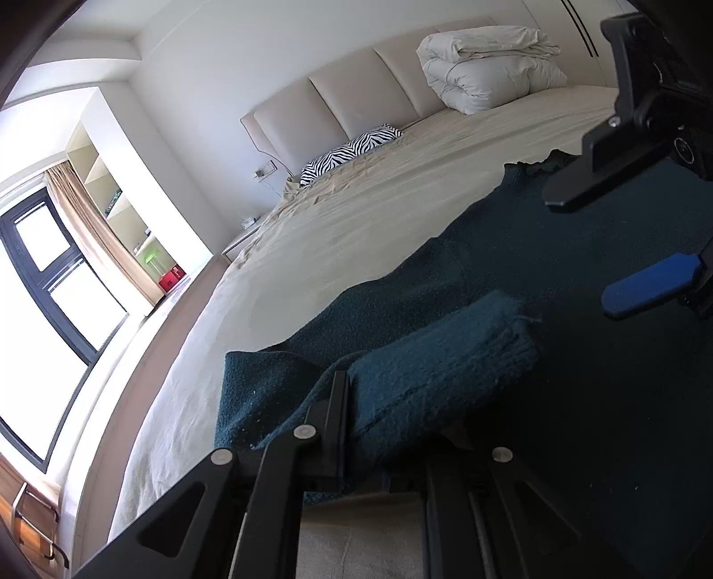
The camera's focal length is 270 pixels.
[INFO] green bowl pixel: green bowl not visible
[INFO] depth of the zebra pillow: 122 cm
